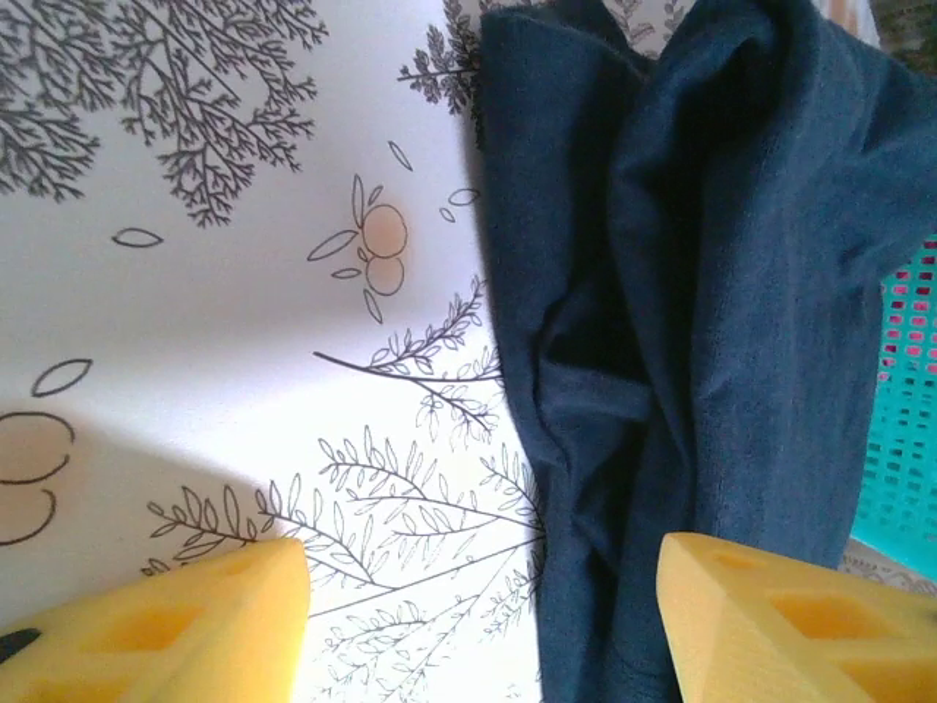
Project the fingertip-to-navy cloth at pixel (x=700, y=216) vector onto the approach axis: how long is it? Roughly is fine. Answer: 46mm.
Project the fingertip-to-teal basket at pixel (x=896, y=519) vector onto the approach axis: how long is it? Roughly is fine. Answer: 244mm.
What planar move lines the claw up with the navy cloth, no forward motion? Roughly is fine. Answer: 44mm to the right / 47mm up.
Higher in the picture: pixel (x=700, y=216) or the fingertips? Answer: Pixel (x=700, y=216).
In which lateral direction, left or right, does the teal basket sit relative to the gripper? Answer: Right.
